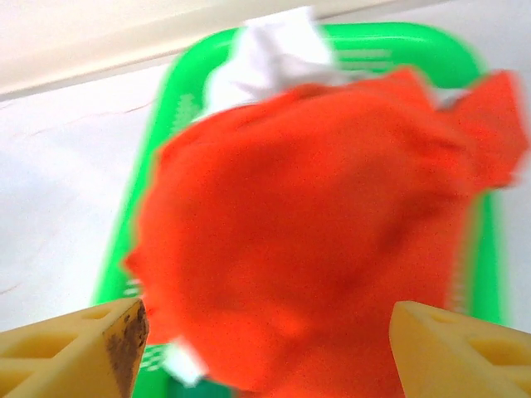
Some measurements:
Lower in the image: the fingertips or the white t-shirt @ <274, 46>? The fingertips
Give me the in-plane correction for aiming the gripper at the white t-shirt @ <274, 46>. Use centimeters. 0.5 centimetres right; 6.5 centimetres up
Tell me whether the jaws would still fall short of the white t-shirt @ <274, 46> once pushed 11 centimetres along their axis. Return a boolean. True
